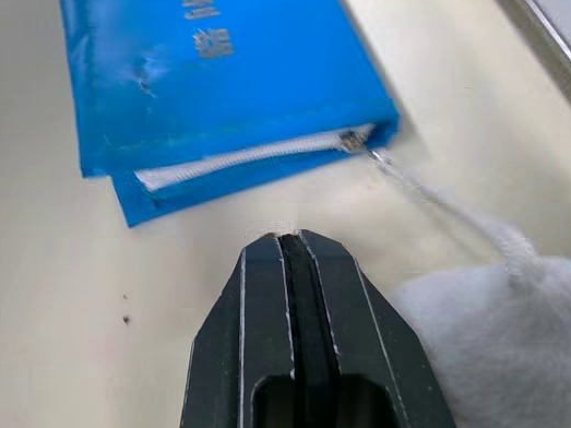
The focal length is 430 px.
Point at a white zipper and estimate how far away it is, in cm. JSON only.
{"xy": [346, 139], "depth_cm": 11.5}
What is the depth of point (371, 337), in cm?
6.2
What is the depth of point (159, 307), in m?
0.115
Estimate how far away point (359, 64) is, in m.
0.115
